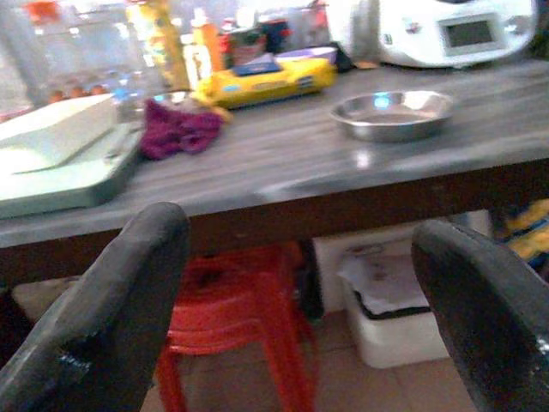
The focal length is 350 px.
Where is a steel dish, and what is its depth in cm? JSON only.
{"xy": [393, 112], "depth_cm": 46.1}
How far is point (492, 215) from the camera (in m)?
0.882
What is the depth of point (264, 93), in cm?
61.7
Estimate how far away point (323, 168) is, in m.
0.367
